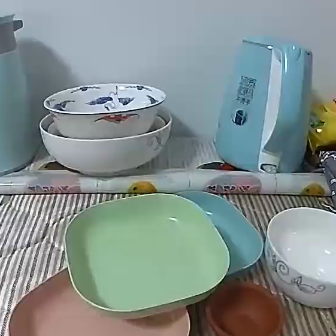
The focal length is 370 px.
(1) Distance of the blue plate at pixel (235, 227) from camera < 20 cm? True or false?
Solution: False.
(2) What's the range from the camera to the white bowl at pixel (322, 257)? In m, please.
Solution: 0.378 m.
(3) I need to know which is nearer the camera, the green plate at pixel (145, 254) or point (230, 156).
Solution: The green plate at pixel (145, 254).
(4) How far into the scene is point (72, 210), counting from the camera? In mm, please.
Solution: 462 mm.
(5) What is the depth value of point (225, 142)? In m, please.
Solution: 0.567 m.
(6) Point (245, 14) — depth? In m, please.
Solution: 0.586 m.
